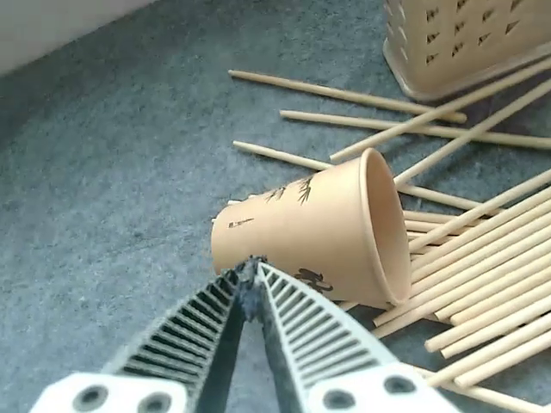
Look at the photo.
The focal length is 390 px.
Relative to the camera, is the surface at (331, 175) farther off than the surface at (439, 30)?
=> No.
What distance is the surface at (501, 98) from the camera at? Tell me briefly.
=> It's 24.2 centimetres away.
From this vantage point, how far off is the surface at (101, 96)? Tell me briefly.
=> Maybe 40.3 centimetres.
